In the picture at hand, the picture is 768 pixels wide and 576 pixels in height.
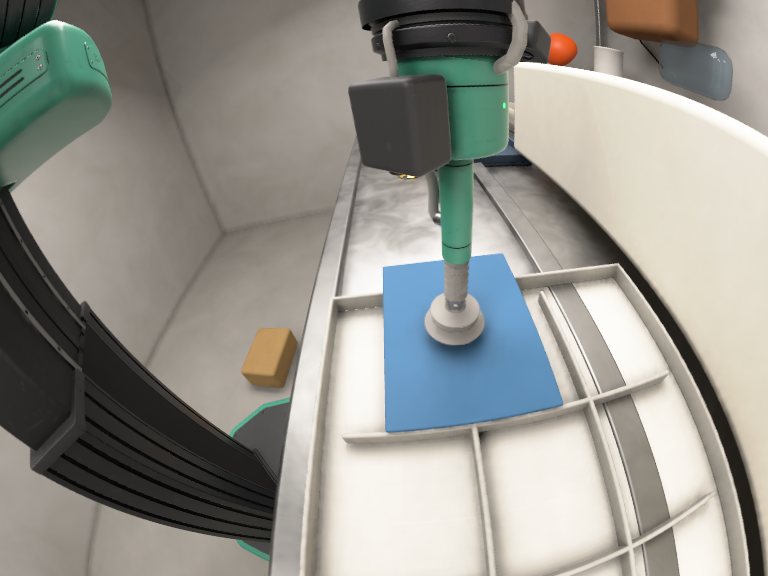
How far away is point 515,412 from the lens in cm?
16.7

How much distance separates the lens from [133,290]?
1.36 meters

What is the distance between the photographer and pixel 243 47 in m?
1.41

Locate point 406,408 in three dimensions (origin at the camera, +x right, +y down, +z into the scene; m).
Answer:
(0.015, 0.078, 0.183)

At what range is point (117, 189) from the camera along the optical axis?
1214 millimetres

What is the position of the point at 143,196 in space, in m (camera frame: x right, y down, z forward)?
(-1.578, -0.600, 1.447)

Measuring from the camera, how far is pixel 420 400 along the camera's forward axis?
18.5 cm

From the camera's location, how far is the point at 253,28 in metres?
1.33

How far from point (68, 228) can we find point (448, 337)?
71.11 inches

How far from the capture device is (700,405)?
123mm

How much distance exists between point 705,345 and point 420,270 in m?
0.27

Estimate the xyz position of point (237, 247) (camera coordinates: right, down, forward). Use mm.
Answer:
(-1183, -327, 2199)

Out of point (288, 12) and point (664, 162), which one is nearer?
point (664, 162)

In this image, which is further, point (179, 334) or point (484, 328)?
point (179, 334)

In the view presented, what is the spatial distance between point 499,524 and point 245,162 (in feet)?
8.16

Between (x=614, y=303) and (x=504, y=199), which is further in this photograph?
(x=504, y=199)

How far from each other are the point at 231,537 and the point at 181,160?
2.44 m

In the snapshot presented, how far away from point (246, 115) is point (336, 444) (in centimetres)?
230.9

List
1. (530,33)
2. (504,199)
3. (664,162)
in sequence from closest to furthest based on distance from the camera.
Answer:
(530,33) < (664,162) < (504,199)

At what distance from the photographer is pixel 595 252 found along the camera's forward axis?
11.88 inches

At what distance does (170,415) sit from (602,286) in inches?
26.11

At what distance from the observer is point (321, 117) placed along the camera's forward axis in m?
1.83

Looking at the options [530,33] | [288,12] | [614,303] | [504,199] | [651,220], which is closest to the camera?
[530,33]
